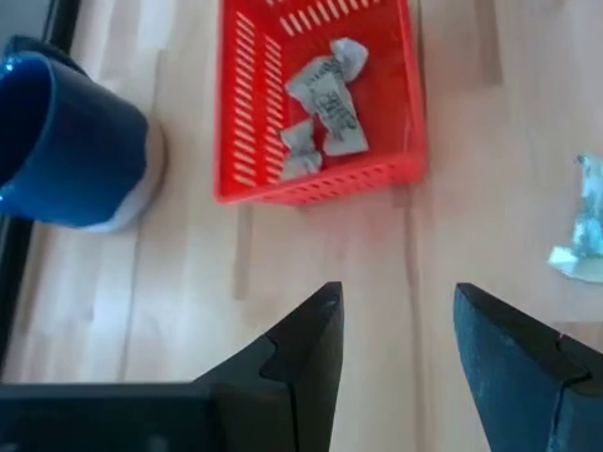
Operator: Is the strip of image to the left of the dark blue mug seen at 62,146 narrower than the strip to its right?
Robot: yes
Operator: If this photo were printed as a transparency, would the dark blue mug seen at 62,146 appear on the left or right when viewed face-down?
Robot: right
